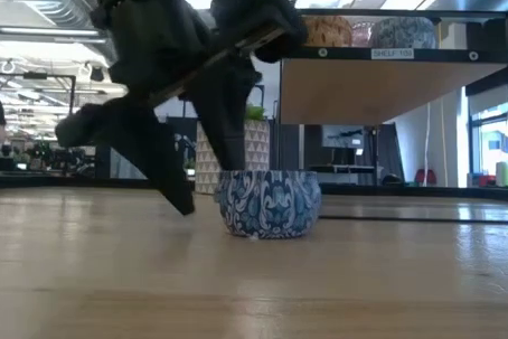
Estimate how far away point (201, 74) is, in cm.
20.4
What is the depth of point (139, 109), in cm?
25.6
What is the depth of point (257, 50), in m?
0.249
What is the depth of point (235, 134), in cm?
22.8
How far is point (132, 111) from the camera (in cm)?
25.3
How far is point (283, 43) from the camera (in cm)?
24.1
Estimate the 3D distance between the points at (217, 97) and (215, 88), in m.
0.005
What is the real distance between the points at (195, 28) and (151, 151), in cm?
9.6
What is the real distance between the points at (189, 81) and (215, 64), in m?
0.019
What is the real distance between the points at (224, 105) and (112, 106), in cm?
7.8
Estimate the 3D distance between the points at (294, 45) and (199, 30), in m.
0.074
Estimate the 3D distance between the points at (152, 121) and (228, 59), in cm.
8.6
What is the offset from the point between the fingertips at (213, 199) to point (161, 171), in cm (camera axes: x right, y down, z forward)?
-3.4, -1.8, 0.2
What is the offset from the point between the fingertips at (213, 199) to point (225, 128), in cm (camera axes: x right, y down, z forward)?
1.0, -4.6, -2.0
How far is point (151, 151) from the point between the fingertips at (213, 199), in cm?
5.2
